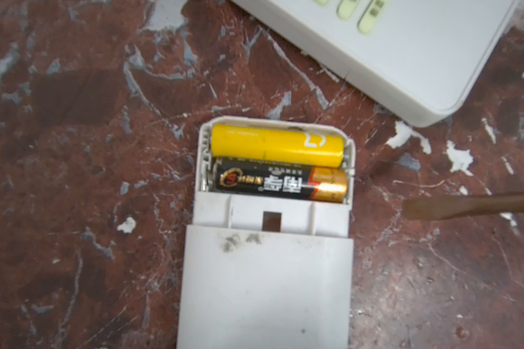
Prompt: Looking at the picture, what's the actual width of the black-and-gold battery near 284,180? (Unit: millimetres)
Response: 10 millimetres.

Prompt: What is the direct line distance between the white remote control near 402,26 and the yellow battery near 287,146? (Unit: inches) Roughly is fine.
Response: 2 inches.

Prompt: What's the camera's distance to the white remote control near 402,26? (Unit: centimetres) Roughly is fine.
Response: 9 centimetres.

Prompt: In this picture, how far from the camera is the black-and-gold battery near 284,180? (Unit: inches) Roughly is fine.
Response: 3 inches.

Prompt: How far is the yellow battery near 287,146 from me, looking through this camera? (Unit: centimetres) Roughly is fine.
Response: 9 centimetres.

